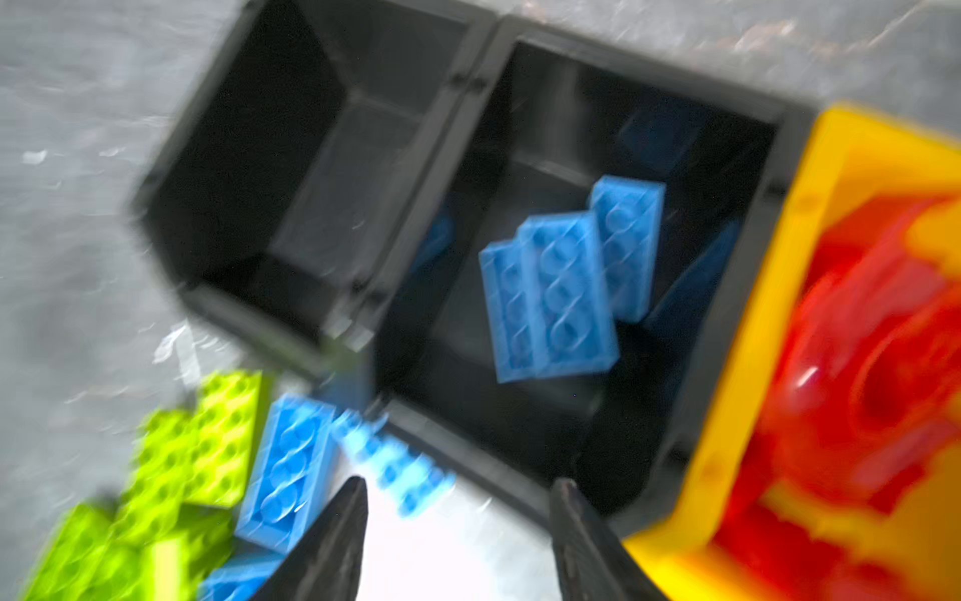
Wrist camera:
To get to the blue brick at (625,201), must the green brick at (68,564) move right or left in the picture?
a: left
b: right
b
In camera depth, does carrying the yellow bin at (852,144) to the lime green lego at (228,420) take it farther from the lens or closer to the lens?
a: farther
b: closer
a
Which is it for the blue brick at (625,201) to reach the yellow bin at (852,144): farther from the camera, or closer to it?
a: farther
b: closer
b
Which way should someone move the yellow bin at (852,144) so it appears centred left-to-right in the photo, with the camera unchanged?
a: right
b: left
b
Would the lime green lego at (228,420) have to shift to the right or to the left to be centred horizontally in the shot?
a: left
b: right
b
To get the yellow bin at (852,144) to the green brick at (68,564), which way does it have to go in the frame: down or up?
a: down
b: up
a
